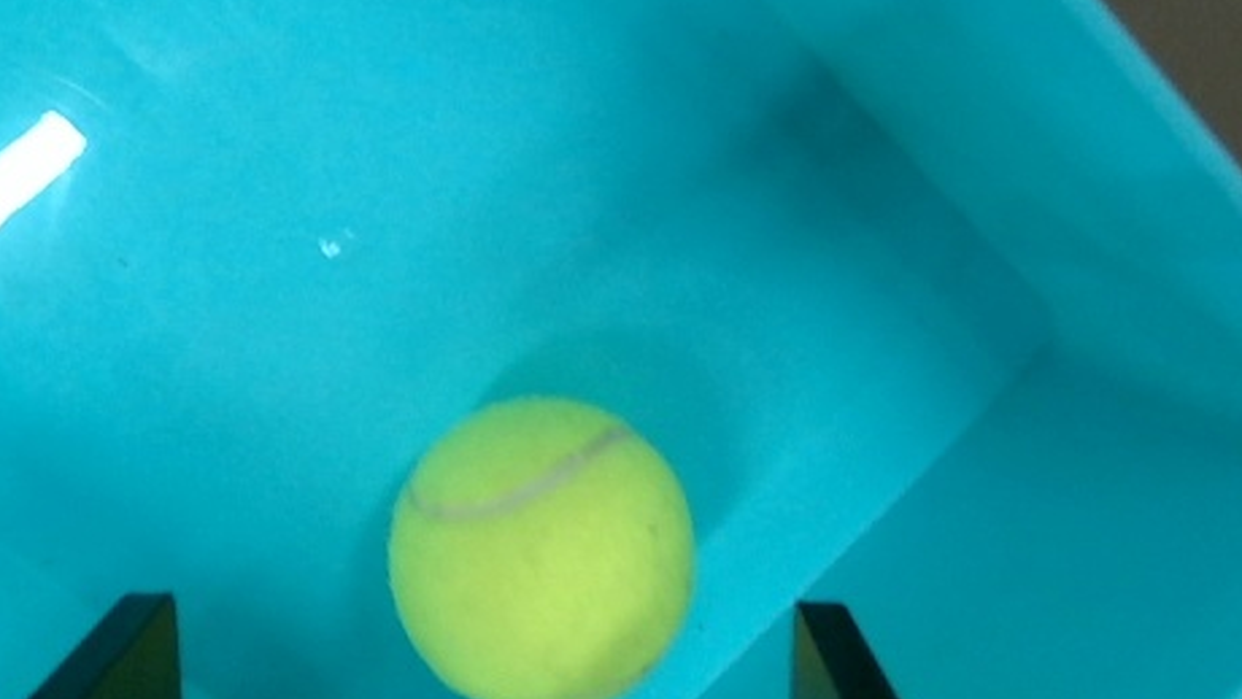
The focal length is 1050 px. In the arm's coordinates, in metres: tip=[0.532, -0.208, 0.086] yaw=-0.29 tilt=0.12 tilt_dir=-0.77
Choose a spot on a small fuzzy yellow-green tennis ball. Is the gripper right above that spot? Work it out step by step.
Small fuzzy yellow-green tennis ball: pixel (541, 543)
Where the gripper would land: (479, 466)
Error right in the picture ≈ 0.012 m
Error up in the picture ≈ -0.012 m
Picture right, in the arm's axes = (cos(yaw), sin(yaw)) = (cos(-0.29), sin(-0.29)) = (0.958, -0.286)
Picture up, in the arm's axes = (-sin(yaw), cos(yaw)) = (0.286, 0.958)
Move = error right * picture right + error up * picture up = 0.012 * (0.958, -0.286) + (-0.012) * (0.286, 0.958) = (0.008, -0.015) m
Goal = tip + move = (0.532, -0.208) + (0.008, -0.015) = (0.540, -0.223) m
Length of the move = sqrt(0.008^2 + (-0.015)^2) = 0.017 m
Lined up (within 0.02 m)? 0.017 < 0.02, so yes
